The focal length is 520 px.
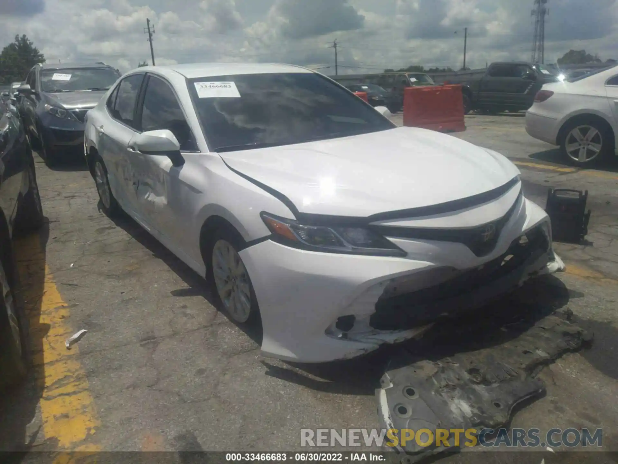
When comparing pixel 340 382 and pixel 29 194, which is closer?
pixel 340 382

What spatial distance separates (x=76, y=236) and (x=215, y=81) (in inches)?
96.6

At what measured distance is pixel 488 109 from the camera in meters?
16.5

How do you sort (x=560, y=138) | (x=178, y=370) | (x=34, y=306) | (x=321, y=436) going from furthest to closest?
(x=560, y=138) → (x=34, y=306) → (x=178, y=370) → (x=321, y=436)

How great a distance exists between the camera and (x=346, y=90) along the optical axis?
4.24 metres

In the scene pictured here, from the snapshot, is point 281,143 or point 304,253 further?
point 281,143

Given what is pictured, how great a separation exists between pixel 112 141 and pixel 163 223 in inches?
51.1

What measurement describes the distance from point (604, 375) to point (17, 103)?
12175mm

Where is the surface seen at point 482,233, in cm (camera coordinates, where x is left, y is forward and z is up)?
(-86, 256, -1)

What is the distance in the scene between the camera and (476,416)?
2.28 m

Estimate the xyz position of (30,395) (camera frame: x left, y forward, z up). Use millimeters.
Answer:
(1471, 2717, -861)

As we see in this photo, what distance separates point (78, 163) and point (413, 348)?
27.0 ft

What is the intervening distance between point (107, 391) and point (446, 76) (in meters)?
23.4

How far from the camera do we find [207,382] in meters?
2.75

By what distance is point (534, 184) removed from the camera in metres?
6.36

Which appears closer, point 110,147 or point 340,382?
point 340,382

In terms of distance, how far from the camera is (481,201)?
2.65 meters

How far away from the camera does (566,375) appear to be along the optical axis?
2.63 metres

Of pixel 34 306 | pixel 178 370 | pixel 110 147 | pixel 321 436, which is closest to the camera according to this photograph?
pixel 321 436

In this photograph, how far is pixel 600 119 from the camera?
712 cm

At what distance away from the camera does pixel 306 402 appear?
2557 mm

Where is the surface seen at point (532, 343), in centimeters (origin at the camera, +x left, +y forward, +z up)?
(-120, 276, -60)

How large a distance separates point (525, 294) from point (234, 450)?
2168mm
